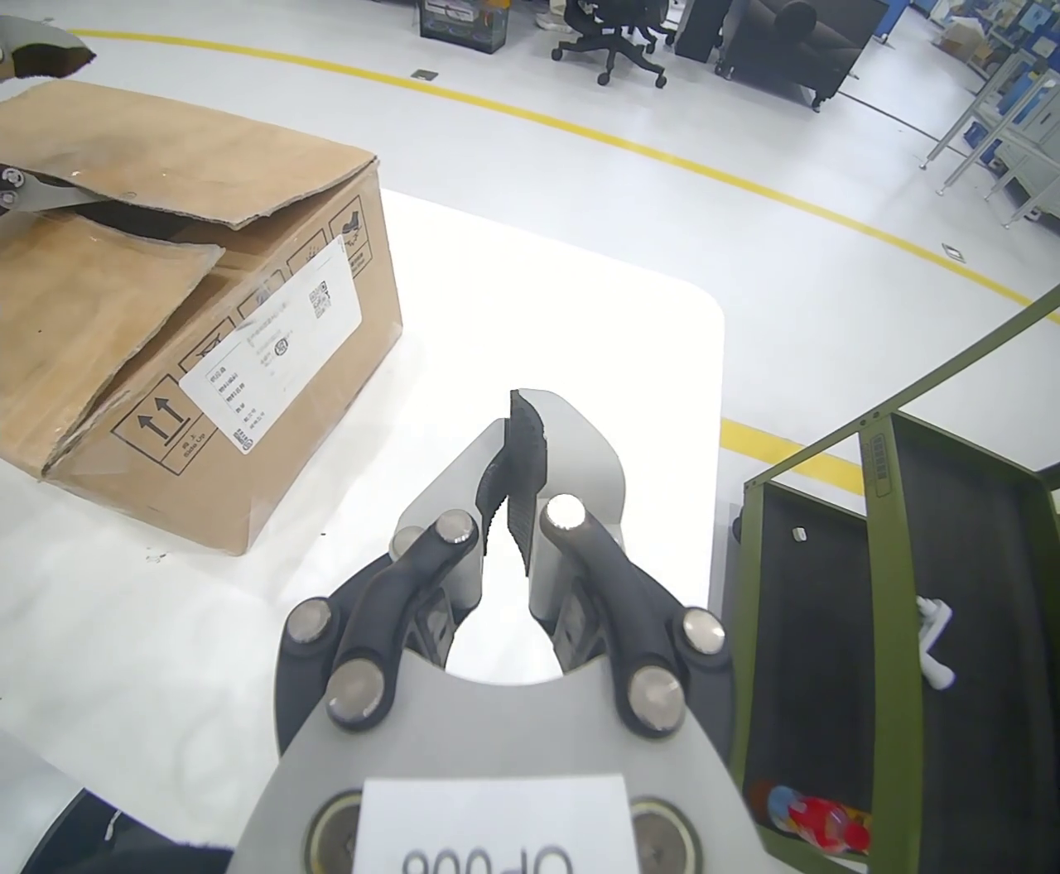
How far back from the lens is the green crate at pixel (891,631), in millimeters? About 465 mm
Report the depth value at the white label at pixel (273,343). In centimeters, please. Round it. About 23 cm
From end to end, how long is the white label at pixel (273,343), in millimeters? About 126 mm
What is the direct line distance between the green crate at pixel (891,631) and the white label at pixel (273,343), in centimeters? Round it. About 73 cm
